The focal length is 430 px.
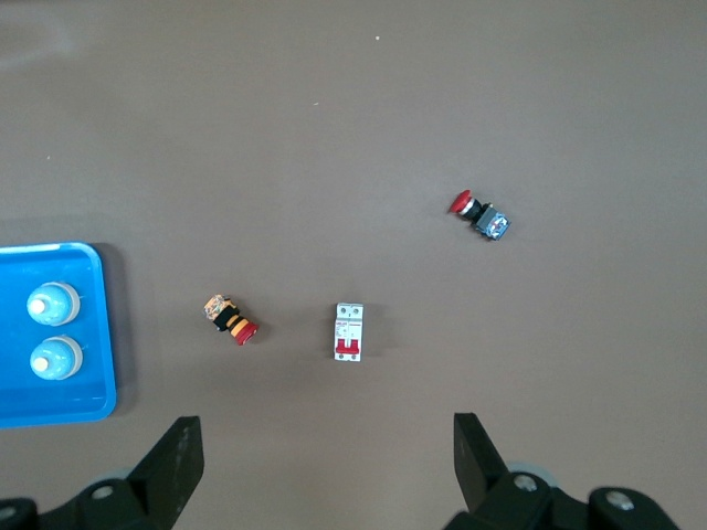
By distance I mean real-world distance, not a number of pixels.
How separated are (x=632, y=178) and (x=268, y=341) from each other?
57.6 centimetres

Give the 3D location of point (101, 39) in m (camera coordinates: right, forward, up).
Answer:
(-0.371, 0.616, 0.332)

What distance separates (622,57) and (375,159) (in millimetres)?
375

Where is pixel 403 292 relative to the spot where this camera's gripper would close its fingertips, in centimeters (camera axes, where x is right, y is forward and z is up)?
(8.0, 46.1, 2.3)

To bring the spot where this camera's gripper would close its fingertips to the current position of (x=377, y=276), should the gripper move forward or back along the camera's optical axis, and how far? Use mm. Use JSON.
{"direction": "forward", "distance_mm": 461}

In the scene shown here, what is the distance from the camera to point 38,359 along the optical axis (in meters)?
0.599

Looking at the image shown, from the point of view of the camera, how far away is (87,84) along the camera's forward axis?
620 millimetres

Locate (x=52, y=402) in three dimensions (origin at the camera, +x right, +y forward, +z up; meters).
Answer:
(-0.463, 0.645, -0.207)

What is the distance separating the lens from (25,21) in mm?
618

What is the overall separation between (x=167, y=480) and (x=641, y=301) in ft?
2.230

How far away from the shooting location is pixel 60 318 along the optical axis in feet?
1.991

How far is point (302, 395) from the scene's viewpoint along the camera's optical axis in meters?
0.638

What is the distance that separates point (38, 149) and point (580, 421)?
899 millimetres

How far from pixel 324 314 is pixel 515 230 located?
0.302 meters

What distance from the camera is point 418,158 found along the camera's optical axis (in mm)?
613

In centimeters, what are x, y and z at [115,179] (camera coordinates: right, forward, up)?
(-35.5, 62.7, 12.9)

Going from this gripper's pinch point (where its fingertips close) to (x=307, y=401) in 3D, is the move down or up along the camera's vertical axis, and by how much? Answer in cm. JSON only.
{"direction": "down", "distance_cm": 14.2}

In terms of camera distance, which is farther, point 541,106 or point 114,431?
point 114,431

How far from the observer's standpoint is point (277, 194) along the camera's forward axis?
62.2 centimetres

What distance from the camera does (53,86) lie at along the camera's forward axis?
2.040 ft

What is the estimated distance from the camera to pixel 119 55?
616mm

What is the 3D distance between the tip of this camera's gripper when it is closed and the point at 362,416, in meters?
0.502

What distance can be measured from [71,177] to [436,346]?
59.6 cm
